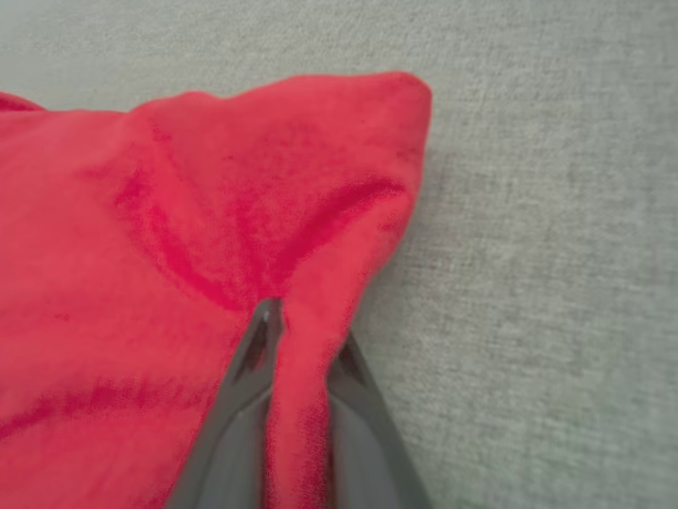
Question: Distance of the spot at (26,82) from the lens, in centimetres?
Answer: The spot at (26,82) has a depth from the camera of 21.3 cm.

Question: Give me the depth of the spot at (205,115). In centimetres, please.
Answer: The camera is separated from the spot at (205,115) by 11.1 cm.

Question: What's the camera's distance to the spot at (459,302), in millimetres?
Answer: From the viewpoint of this photo, the spot at (459,302) is 98 mm away.

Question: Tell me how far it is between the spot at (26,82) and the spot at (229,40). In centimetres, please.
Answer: The real-world distance between the spot at (26,82) and the spot at (229,40) is approximately 11.2 cm.

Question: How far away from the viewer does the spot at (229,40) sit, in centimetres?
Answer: Measured from the camera, the spot at (229,40) is 18.5 cm away.

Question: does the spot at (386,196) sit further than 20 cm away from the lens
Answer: No.

